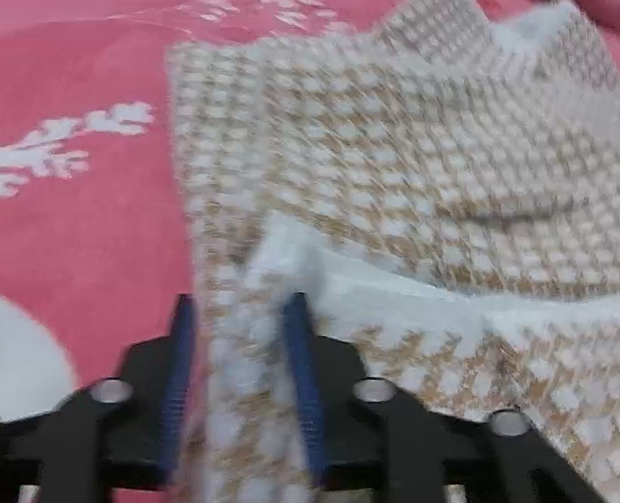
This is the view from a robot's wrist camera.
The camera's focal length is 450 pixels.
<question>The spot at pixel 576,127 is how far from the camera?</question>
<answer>20.9 cm</answer>
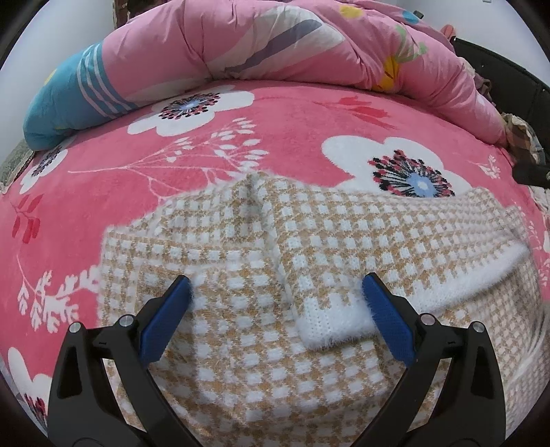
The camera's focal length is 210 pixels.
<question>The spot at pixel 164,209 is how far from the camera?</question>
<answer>14.6 cm</answer>
